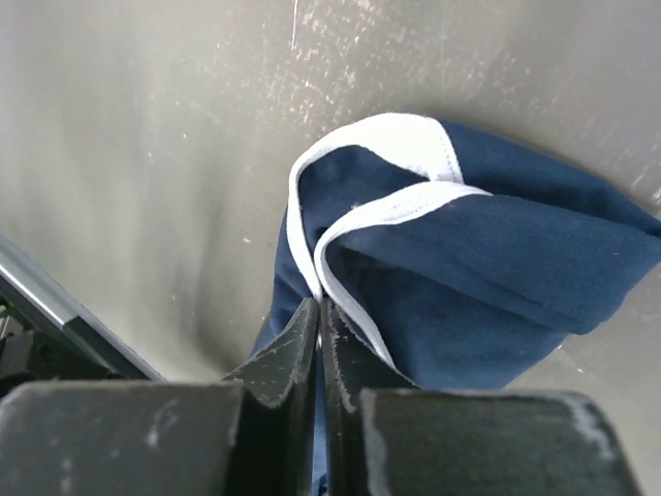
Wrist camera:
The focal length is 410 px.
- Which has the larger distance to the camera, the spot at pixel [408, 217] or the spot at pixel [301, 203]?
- The spot at pixel [301, 203]
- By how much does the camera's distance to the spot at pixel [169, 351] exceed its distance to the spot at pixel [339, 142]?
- 12.0 centimetres
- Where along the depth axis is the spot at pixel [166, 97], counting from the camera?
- 16.8 centimetres
